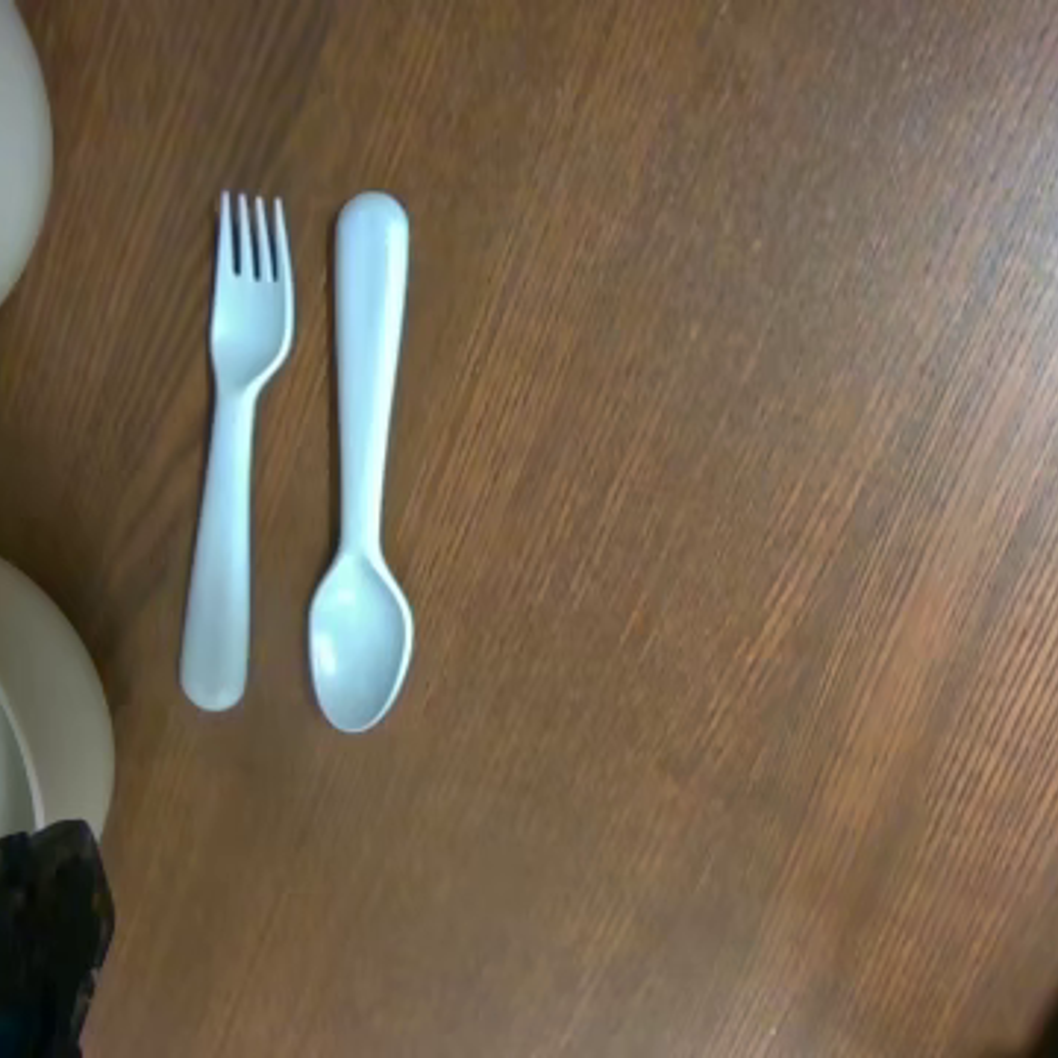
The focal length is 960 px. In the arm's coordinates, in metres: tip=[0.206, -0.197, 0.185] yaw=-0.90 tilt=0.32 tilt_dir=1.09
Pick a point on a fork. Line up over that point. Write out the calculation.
Fork: at (251, 336)
Spot straight below the gripper: (656, 551)
Error right in the image ~ -0.123 m
Error up in the image ~ 0.064 m
Image right, in the arm's axes = (cos(yaw), sin(yaw)) = (cos(-0.90), sin(-0.90)) = (0.622, -0.783)
Image up, in the arm's axes = (-sin(yaw), cos(yaw)) = (0.783, 0.622)
Move = error right * image right + error up * image up = -0.123 * (0.622, -0.783) + 0.064 * (0.783, 0.622) = (-0.026, 0.136) m
Target = tip + move = (0.206, -0.197) + (-0.026, 0.136) = (0.180, -0.061) m
Length of the move = sqrt((-0.026)**2 + 0.136**2) = 0.138 m
Lined up to begin with (within 0.02 m)? 0.138 >= 0.02, so no
